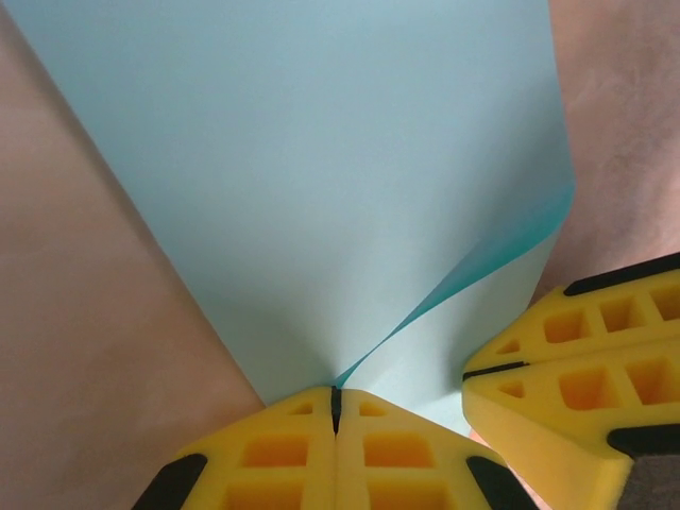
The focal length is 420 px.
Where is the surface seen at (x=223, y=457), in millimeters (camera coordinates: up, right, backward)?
(-30, -17, -63)

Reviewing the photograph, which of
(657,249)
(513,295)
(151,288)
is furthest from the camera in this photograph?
(657,249)

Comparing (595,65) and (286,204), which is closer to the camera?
(286,204)

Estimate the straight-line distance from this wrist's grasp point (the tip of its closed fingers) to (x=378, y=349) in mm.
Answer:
17

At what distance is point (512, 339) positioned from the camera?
10.9 centimetres

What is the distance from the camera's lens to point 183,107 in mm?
62

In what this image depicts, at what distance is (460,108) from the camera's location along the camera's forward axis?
91 millimetres

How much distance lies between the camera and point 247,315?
0.078 m

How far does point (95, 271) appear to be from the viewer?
0.062 meters

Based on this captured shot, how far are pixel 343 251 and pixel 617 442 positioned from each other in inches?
2.44

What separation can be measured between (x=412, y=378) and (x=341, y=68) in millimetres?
76

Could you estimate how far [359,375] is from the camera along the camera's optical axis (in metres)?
0.098

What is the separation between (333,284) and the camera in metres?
0.086

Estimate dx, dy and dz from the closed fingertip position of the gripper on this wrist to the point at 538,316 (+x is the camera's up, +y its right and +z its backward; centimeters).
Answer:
(1.9, 5.4, -1.6)

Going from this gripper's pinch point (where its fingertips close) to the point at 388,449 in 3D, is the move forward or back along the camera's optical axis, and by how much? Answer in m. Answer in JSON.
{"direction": "back", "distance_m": 0.022}

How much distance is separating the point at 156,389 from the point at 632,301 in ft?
0.347

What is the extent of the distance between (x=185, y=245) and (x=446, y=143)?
0.059m

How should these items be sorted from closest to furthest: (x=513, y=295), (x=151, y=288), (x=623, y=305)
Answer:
(x=151, y=288) → (x=623, y=305) → (x=513, y=295)

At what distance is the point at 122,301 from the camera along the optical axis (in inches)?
2.57

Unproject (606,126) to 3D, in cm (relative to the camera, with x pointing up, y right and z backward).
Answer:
(3.9, 8.2, -12.3)

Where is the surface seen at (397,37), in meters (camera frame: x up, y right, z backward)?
(0.041, 0.012, -0.077)

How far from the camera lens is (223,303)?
75mm

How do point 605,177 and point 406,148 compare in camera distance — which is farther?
point 605,177

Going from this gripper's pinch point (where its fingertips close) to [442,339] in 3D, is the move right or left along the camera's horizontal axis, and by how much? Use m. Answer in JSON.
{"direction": "right", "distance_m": 0.028}

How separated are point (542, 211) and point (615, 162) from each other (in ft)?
0.124
